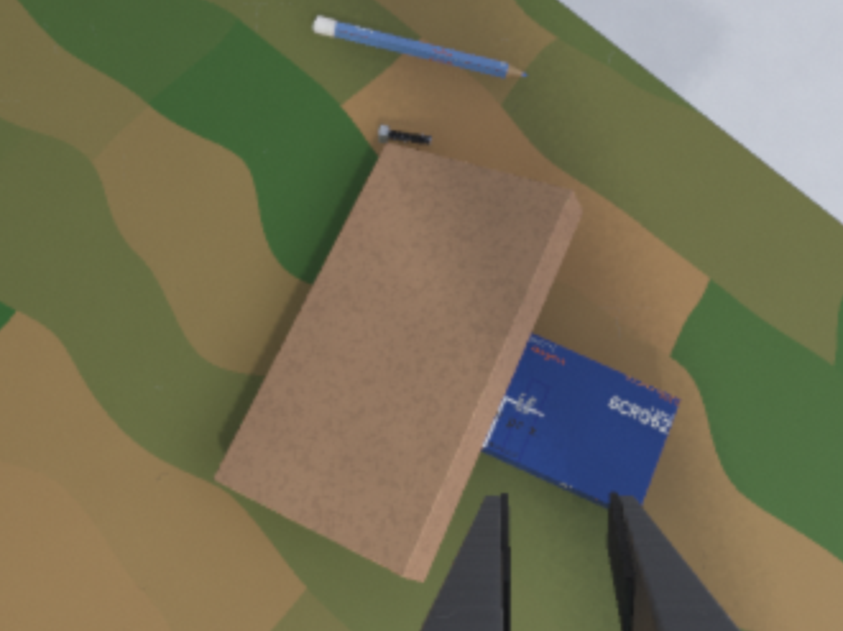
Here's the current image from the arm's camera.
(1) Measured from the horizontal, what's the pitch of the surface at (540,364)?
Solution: 0 deg
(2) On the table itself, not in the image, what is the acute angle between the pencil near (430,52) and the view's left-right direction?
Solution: 15 deg
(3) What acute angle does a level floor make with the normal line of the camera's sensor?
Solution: 78 deg
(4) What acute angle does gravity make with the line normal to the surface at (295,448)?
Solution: 23 deg
